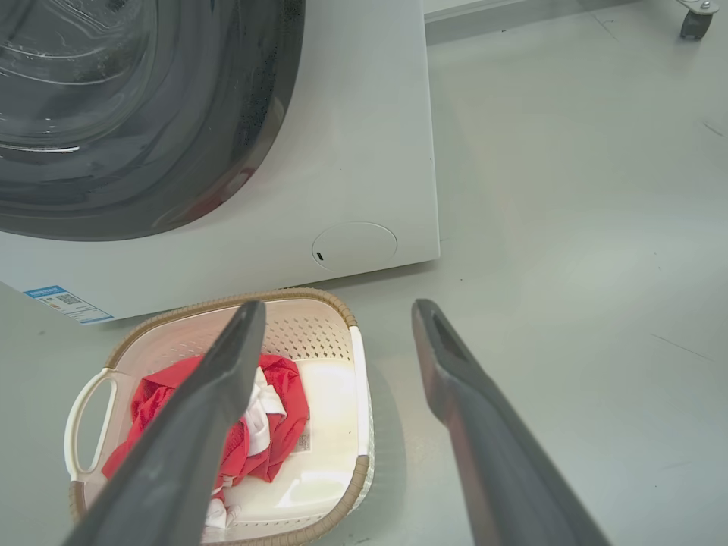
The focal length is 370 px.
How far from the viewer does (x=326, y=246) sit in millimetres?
479

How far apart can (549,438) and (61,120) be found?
576 millimetres

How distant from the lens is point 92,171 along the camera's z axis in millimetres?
343

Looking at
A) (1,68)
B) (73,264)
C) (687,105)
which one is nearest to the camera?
(1,68)

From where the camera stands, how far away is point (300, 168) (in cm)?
38.5

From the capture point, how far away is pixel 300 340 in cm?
46.9

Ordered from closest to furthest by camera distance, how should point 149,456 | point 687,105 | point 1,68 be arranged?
point 149,456 < point 1,68 < point 687,105

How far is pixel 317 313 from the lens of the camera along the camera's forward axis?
1.365ft

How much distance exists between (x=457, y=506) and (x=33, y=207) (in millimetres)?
526

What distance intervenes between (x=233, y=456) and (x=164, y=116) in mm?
322

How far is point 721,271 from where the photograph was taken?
1.517ft

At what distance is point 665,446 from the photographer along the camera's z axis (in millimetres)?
367

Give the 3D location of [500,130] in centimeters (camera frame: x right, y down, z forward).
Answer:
(24.7, -25.9, 71.0)

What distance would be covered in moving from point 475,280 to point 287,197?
284mm

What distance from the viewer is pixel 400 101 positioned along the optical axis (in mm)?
342

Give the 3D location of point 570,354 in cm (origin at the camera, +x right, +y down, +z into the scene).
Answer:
(24.4, 9.7, 44.3)

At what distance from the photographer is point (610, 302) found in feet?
1.544

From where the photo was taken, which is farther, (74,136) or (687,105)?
(687,105)

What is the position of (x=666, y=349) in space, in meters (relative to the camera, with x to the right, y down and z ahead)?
(0.342, 0.087, 0.422)

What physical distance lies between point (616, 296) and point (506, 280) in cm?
13.1

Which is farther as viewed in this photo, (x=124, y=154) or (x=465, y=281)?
(x=465, y=281)

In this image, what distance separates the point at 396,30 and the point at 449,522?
0.449m
